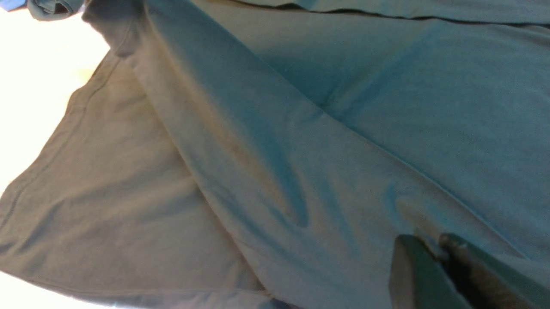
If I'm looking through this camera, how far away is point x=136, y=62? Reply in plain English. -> Looks like 51.1 cm.
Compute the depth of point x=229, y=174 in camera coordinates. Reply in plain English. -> It's roughly 41.2 cm from the lens.
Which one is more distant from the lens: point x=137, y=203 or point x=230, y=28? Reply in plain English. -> Point x=230, y=28 is further.
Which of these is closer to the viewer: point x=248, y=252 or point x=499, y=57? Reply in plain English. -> Looks like point x=248, y=252.
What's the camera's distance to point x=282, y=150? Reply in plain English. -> Estimated at 41.5 cm.
